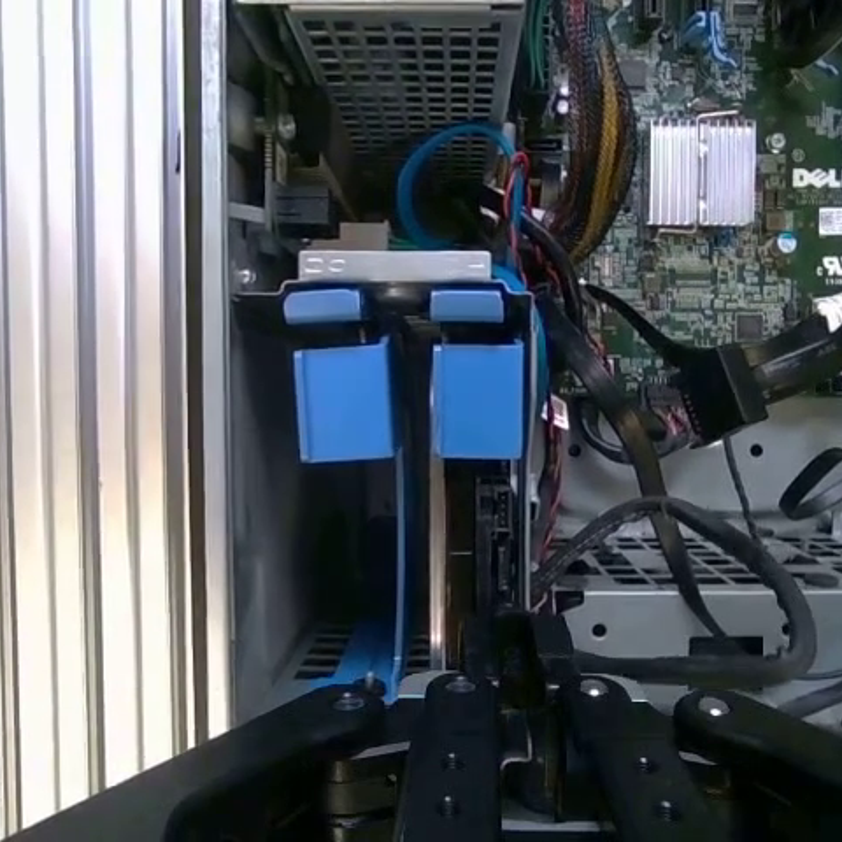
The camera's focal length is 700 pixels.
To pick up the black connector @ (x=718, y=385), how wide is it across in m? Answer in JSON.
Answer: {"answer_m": 0.013}
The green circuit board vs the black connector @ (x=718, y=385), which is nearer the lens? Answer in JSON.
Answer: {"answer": "black connector"}
